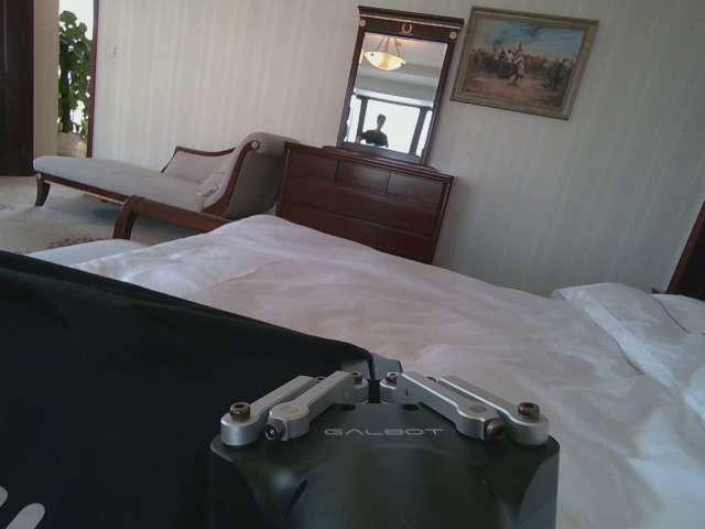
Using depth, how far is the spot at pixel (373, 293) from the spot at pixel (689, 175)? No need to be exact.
2.8 m
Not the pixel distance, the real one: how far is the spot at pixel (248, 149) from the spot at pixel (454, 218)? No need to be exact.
1.5 m
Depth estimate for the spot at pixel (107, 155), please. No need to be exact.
3.9 m
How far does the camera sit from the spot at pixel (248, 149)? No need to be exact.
2.7 m
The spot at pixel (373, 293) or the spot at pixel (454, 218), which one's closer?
The spot at pixel (373, 293)
